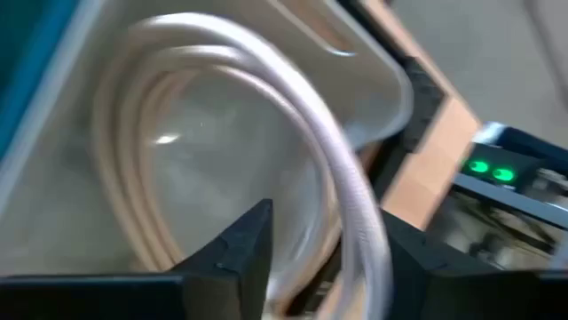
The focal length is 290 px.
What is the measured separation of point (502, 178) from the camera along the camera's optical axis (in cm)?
110.9

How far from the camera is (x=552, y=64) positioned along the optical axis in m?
1.69

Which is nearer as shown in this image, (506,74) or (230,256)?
(230,256)

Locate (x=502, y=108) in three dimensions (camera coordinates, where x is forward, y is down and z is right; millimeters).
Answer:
(1559, -290, 1165)

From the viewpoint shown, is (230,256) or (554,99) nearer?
(230,256)

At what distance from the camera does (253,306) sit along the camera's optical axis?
7.2 centimetres

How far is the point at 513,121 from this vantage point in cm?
166.1

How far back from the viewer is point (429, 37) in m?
1.12

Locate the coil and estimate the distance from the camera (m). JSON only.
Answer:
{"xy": [359, 213], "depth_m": 0.077}

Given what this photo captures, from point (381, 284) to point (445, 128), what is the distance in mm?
275

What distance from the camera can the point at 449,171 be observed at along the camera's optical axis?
1.075 ft

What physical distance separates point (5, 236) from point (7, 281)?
16.7 centimetres

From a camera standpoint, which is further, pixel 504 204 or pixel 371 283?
pixel 504 204

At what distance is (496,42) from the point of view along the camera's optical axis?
1.35m

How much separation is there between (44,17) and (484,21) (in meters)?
1.58

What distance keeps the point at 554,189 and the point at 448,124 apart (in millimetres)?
1107

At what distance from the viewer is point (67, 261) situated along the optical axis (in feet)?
0.56

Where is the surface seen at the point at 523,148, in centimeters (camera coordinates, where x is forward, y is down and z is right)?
(132.7, -5.7, 108.7)

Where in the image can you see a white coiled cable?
[222, 133]
